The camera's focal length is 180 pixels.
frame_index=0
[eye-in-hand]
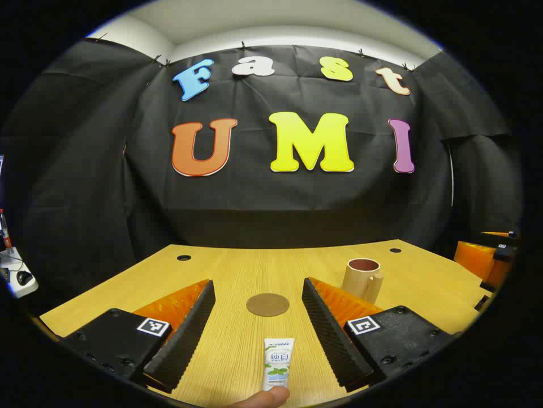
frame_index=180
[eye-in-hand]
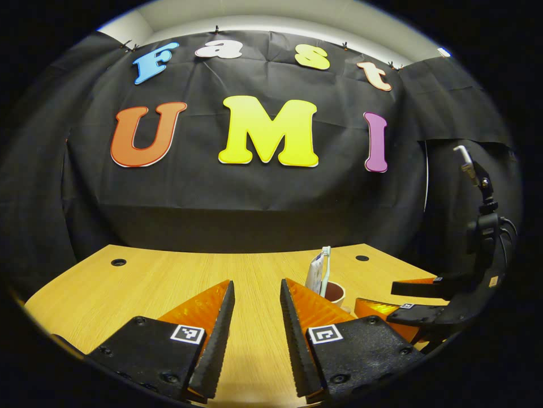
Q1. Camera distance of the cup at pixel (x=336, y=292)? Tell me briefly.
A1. Depth: 24.2cm.

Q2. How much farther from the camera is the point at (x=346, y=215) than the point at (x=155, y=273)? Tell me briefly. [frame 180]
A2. Around 28.7cm, I think.

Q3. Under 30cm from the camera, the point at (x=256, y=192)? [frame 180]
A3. nope

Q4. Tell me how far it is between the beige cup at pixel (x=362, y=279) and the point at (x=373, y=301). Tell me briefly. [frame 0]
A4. Around 5.9cm, point to point.

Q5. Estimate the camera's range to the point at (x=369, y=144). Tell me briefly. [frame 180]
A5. About 64.4cm from the camera.

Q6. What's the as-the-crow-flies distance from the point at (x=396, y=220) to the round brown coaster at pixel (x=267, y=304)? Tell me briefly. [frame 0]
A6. About 71.2cm apart.

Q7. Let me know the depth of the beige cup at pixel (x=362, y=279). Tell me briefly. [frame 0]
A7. Around 28.6cm.

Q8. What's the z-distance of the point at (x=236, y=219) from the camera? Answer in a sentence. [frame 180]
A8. It's 57.9cm away.

